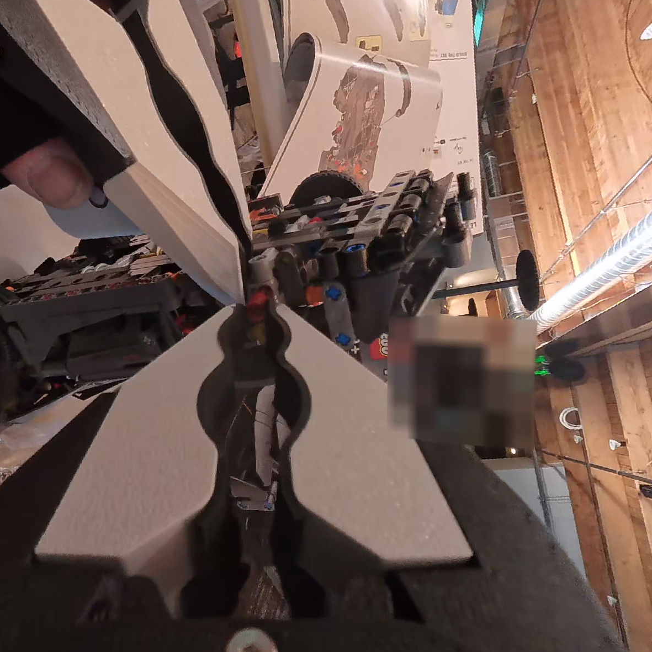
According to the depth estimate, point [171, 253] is 138 mm from the camera.
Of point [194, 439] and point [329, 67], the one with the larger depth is point [329, 67].
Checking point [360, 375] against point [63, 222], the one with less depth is point [360, 375].
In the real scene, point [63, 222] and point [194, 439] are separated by 113 mm, point to point.
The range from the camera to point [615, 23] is 4805 mm.
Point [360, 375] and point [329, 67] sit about 349 mm from each other.
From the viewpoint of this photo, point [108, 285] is 167 mm away.
